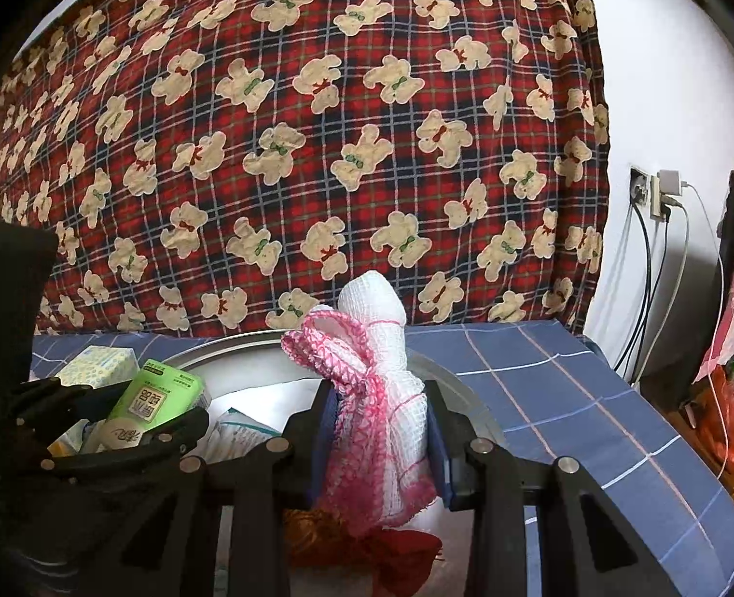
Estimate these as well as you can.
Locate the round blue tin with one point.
The camera can't see the round blue tin from here.
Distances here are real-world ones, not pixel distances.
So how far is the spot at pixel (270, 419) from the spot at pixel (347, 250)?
About 223 millimetres.
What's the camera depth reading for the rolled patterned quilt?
The camera can't see the rolled patterned quilt from here.
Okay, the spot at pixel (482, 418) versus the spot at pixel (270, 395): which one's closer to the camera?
It's the spot at pixel (482, 418).
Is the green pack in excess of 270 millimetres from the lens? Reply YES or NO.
NO
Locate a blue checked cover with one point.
(589, 414)
